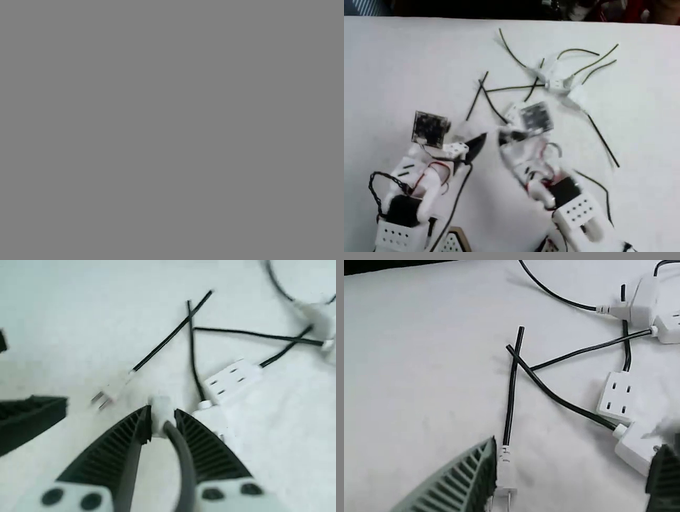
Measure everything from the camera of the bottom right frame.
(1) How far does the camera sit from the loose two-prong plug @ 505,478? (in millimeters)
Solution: 219
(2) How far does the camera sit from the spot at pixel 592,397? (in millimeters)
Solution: 256
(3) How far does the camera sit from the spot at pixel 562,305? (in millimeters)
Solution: 307
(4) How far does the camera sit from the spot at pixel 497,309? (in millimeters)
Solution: 304
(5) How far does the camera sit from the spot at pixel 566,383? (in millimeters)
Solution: 261
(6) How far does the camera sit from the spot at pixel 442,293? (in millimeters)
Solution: 319
